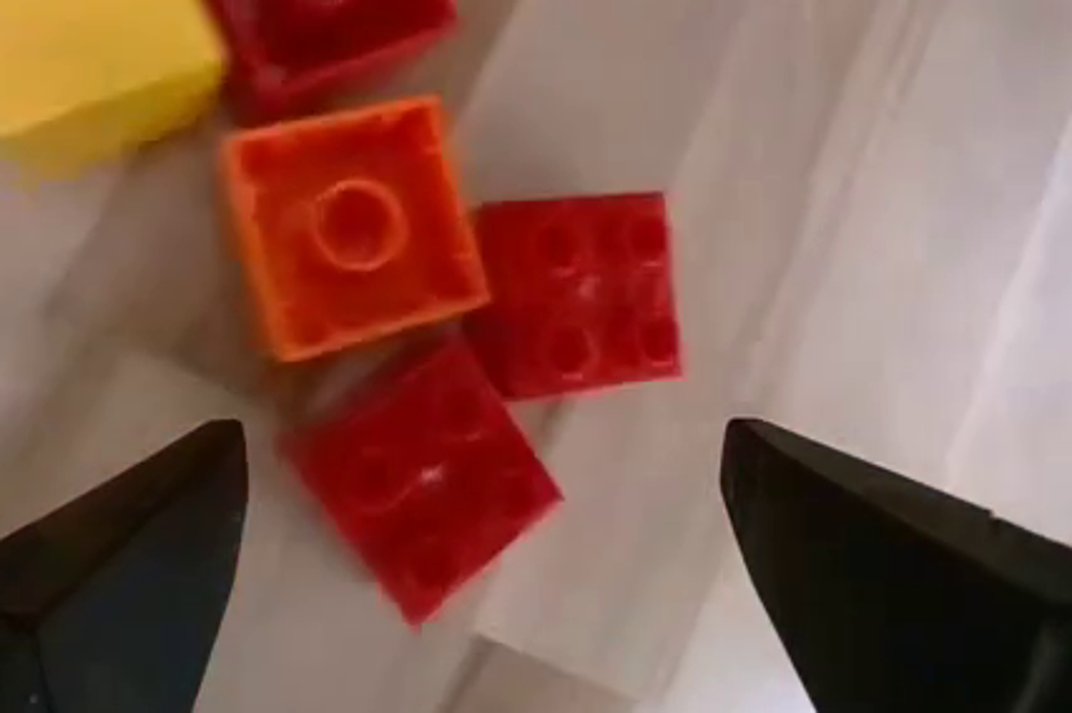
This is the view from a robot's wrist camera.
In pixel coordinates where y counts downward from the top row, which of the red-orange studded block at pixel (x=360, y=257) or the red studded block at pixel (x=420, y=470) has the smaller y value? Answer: The red-orange studded block.
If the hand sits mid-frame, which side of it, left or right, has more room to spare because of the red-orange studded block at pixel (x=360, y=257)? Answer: Right.
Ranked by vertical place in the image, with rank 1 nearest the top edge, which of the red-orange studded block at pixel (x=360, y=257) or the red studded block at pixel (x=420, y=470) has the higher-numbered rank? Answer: The red studded block.
